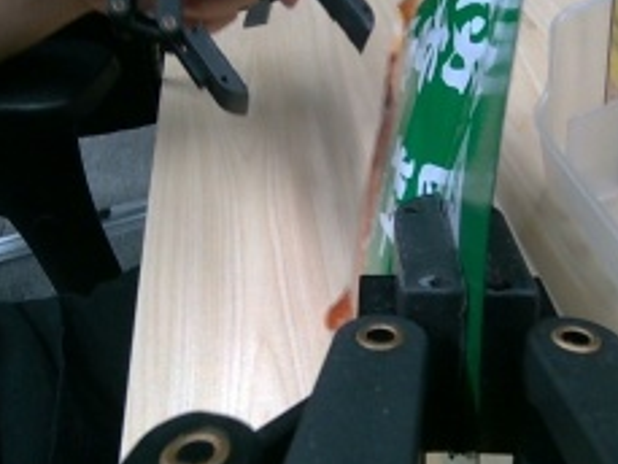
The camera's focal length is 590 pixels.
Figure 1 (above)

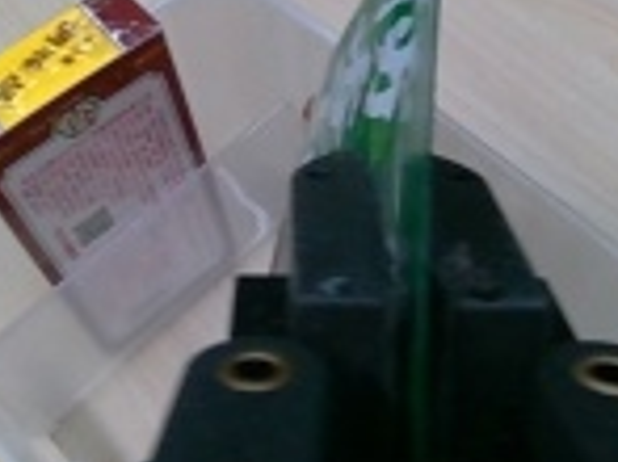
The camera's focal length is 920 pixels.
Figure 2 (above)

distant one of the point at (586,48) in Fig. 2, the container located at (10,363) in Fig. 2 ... the point at (586,48) in Fig. 2
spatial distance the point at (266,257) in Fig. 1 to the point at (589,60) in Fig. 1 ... 19.7 cm
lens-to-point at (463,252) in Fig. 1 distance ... 8.3 cm
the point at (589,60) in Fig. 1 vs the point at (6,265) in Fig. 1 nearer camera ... the point at (589,60) in Fig. 1
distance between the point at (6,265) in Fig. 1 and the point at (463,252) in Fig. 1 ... 151.0 cm
